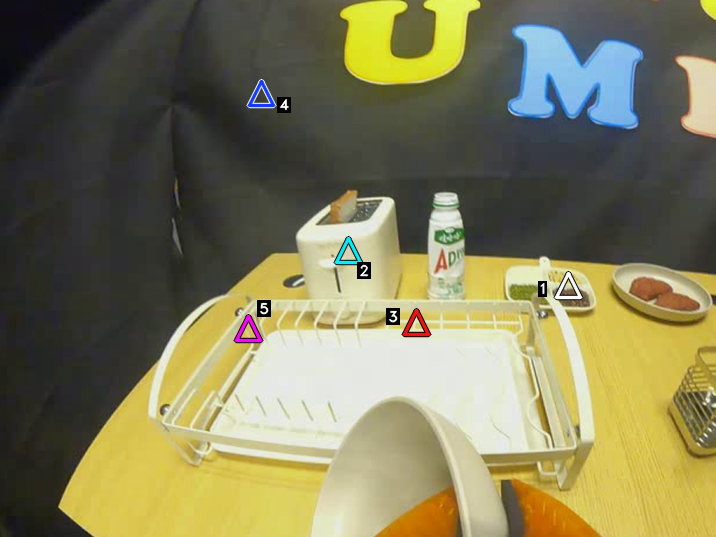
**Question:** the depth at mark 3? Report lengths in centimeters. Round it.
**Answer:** 52 cm

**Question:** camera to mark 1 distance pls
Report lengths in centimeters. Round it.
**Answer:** 60 cm

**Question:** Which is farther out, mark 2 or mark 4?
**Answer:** mark 4

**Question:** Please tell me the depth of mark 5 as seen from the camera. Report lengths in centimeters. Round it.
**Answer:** 56 cm

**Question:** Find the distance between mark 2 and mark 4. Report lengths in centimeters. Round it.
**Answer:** 62 cm

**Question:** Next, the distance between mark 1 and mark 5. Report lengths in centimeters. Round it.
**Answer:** 54 cm

